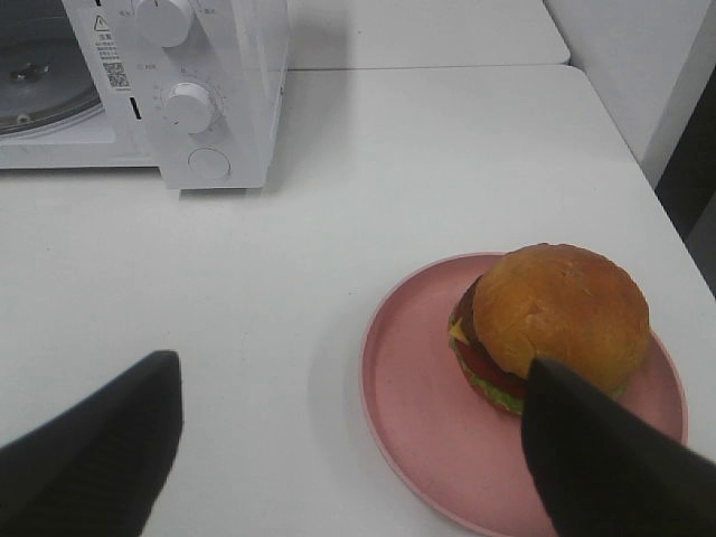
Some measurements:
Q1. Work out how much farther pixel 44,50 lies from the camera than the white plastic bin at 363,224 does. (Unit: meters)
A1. no white plastic bin visible

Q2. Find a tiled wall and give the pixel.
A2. not visible

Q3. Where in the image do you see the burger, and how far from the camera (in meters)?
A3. 550,324, 0.317 m

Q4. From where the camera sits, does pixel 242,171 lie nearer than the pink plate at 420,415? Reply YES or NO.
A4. NO

